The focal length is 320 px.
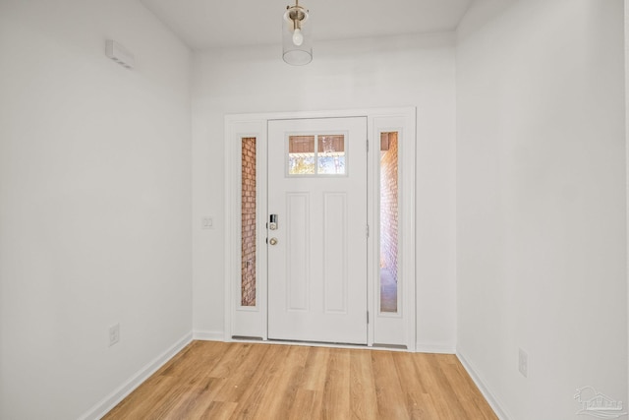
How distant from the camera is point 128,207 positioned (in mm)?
2117

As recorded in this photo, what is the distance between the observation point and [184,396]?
6.66 ft

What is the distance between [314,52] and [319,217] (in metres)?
1.45

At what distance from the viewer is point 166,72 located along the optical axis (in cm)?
256

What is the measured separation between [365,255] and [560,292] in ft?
5.03

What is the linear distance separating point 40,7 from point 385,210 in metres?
2.49

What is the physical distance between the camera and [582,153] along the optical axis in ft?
3.97

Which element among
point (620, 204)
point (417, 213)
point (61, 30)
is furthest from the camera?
point (417, 213)

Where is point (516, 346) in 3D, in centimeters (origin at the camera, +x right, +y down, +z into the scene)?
(108, 73, 170)

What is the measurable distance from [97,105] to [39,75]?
358 mm

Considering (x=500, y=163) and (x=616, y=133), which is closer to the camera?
(x=616, y=133)

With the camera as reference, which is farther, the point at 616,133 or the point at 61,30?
the point at 61,30

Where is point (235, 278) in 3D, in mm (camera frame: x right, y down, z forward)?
(-728, 633, 2912)

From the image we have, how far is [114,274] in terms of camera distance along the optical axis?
6.54ft

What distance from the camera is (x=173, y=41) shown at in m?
2.67

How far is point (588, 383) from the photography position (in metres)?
1.19

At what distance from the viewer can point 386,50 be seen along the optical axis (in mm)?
2729

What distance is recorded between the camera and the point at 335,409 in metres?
1.89

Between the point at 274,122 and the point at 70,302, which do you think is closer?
the point at 70,302

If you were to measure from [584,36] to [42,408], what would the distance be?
2833 mm

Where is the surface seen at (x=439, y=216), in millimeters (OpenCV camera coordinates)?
(1057, 58, 2672)

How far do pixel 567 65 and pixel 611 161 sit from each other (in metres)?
0.48

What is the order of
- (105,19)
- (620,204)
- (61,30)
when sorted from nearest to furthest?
(620,204)
(61,30)
(105,19)
